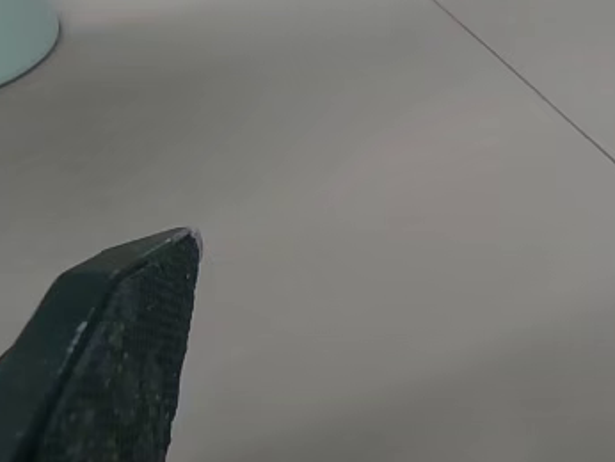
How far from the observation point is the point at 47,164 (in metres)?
0.25

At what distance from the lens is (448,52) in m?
0.28

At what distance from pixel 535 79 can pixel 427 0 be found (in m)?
0.07

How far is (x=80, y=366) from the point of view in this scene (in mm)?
66

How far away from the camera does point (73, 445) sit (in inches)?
2.56

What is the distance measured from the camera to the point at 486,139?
0.779 ft

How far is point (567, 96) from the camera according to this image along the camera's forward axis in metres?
0.25

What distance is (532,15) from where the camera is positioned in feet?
0.97

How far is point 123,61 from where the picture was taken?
11.26 inches

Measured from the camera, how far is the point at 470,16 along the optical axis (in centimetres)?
29.7

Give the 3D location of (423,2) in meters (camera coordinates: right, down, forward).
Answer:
(0.053, -0.105, 0.308)

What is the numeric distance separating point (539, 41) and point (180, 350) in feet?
0.78

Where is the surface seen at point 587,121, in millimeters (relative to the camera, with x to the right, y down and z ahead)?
(102, -39, 240)

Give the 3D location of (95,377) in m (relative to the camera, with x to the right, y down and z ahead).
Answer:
(-0.020, 0.014, 0.069)
